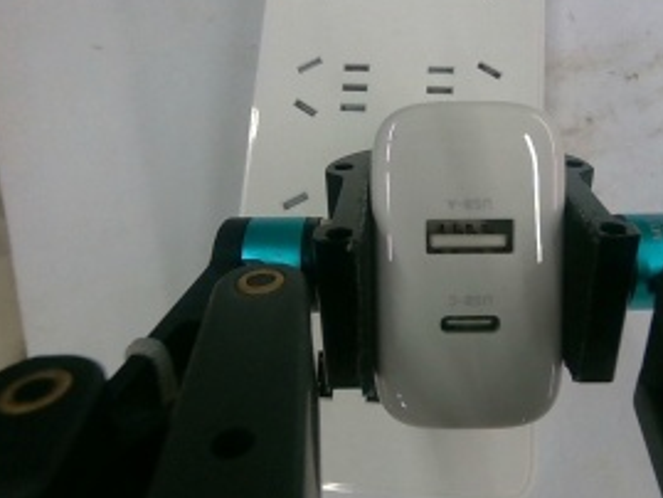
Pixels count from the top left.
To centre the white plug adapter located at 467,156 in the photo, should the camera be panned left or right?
Right

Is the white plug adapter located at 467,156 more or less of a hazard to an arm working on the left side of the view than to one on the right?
Less

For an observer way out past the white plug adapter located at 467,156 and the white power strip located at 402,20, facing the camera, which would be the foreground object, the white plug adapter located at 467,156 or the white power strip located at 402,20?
The white power strip

